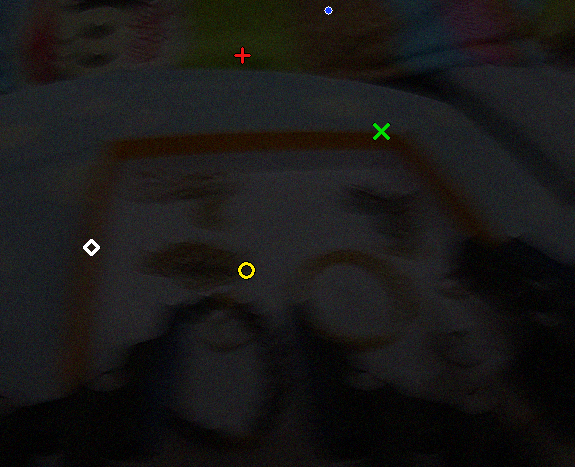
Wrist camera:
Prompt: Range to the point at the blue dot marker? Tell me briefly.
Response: Approximately 40.6 cm.

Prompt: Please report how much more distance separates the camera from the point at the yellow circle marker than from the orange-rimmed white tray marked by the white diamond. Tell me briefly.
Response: Roughly 3.6 cm farther from the camera.

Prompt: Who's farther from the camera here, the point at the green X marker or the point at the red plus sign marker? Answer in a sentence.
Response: It would be the point at the red plus sign marker.

